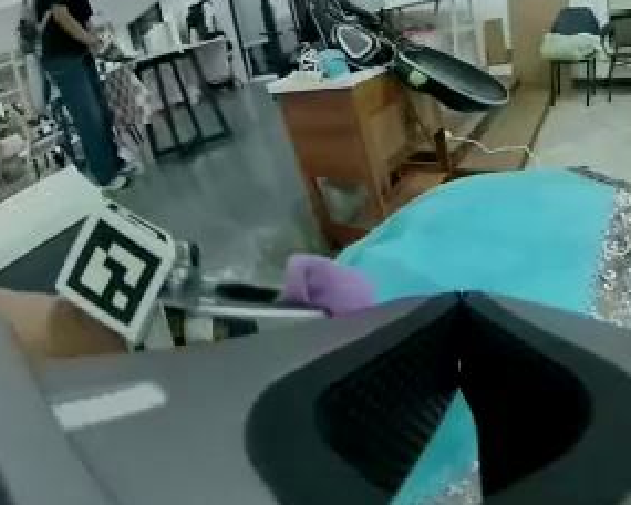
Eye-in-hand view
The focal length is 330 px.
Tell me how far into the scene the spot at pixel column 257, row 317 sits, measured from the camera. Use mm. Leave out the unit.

270

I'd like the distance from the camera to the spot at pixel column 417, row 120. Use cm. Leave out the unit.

124.7

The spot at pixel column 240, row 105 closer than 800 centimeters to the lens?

Yes

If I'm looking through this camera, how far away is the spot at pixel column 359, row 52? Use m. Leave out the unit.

1.025

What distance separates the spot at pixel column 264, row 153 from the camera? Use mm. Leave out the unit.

2181

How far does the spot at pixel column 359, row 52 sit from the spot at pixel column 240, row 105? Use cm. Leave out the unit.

315.2

